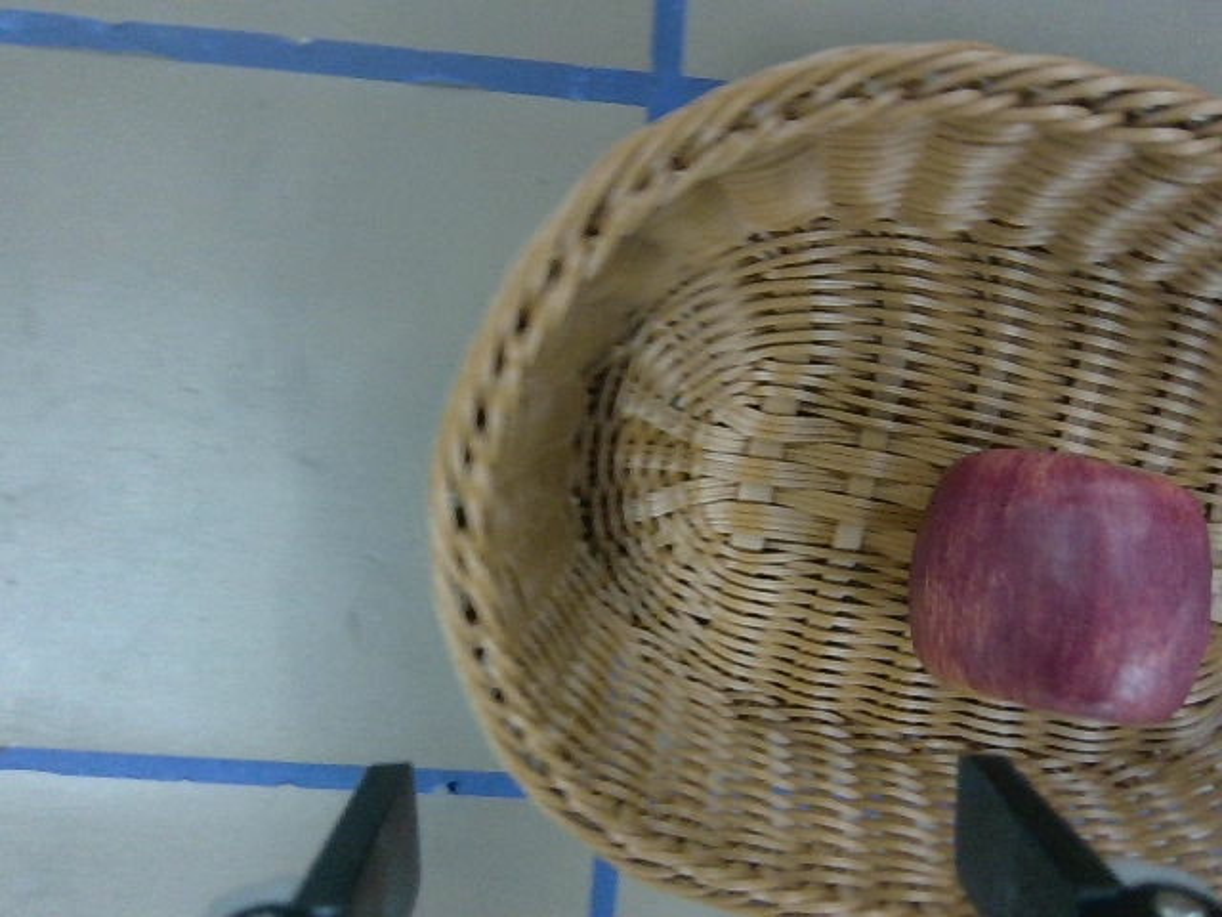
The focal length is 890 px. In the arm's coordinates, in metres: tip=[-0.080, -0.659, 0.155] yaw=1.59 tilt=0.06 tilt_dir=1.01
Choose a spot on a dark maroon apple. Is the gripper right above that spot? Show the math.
Dark maroon apple: at (1058, 587)
Spot straight below the gripper: (630, 572)
Gap right in the image ≈ 0.112 m
Gap up in the image ≈ 0.009 m
Image right, in the arm's axes = (cos(yaw), sin(yaw)) = (cos(1.59), sin(1.59)) = (-0.019, 1.000)
Image up, in the arm's axes = (-sin(yaw), cos(yaw)) = (-1.000, -0.019)
Move = gap right × image right + gap up × image up = 0.112 × (-0.019, 1.000) + 0.009 × (-1.000, -0.019) = (-0.011, 0.112) m
Target = tip + move = (-0.080, -0.659) + (-0.011, 0.112) = (-0.091, -0.547) m
Distance to move = √((-0.011)² + 0.112²) = 0.113 m
Lined up (within 0.02 m)? 0.113 ≥ 0.02, so no
